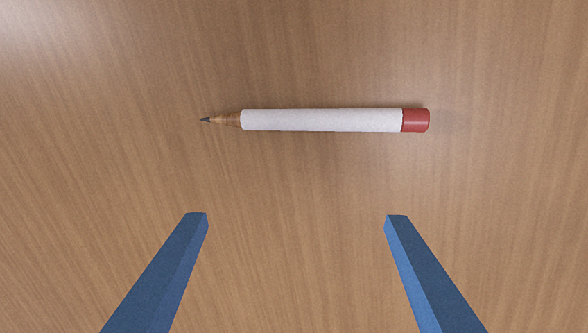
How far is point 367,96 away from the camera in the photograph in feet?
0.470

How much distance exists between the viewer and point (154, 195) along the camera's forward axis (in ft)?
0.680

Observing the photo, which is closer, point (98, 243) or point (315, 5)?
point (315, 5)

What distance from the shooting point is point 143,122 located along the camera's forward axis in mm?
183

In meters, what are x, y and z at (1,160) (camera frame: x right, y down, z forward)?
(-0.262, -0.005, 0.233)

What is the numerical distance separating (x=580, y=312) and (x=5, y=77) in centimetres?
43.0

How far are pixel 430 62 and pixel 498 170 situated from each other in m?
0.071

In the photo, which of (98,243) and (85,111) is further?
(98,243)

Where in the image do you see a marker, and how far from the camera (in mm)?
[328, 119], 141 mm

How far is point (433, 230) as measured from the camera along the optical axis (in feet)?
0.543

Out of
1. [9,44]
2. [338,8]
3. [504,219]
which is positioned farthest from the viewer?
[9,44]

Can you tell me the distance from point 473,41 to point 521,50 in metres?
0.021

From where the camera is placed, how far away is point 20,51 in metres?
0.183

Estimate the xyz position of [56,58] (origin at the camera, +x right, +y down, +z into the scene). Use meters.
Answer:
(-0.164, -0.074, 0.179)

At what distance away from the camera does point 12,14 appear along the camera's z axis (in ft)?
0.569

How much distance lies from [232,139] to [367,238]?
0.114 m

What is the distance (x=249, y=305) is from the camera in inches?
9.19

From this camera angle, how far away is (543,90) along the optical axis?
12.5 cm
